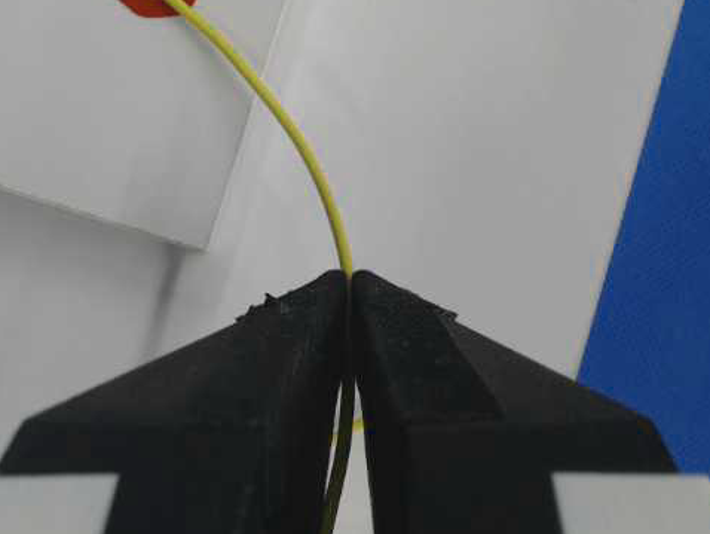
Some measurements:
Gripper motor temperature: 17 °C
> Could you estimate how far the point at [419, 5] is from the camera?
About 21.2 cm from the camera.
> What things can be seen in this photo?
There is a black two-fingered gripper, a thin yellow cord, a white block-like object, a red item at the top, a pale surface and a blue area.
> Say which is nearer to the lens: the point at [587, 487] or the spot located at [98, 104].
That's the point at [587, 487].
> Ranking the point at [284, 176] and the point at [428, 326] by distance from the camera, which comes out farther?
The point at [284, 176].
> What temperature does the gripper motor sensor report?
17 °C
> Estimate, in the real 3D scene, the distance from the point at [691, 519] to the spot located at [98, 104].
It's about 14.8 cm.
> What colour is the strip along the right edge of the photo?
The strip along the right edge is blue.
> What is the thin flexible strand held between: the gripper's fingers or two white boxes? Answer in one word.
Fingers
